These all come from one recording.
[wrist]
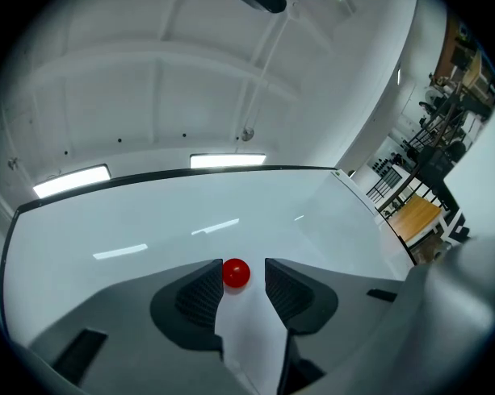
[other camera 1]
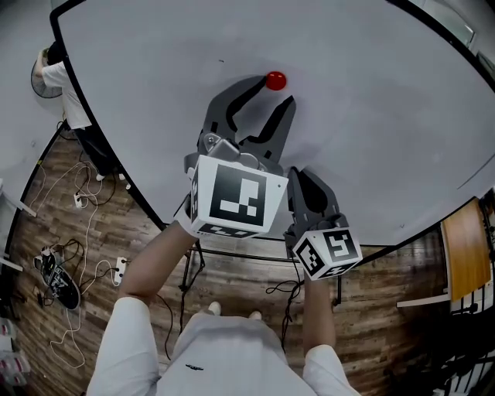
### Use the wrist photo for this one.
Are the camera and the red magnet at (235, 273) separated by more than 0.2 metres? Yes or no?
No

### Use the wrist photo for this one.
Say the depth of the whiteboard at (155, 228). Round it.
0.12 metres

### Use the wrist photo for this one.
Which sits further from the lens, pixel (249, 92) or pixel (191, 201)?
Pixel (249, 92)

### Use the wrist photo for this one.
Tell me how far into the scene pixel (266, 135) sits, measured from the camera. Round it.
2.54 metres

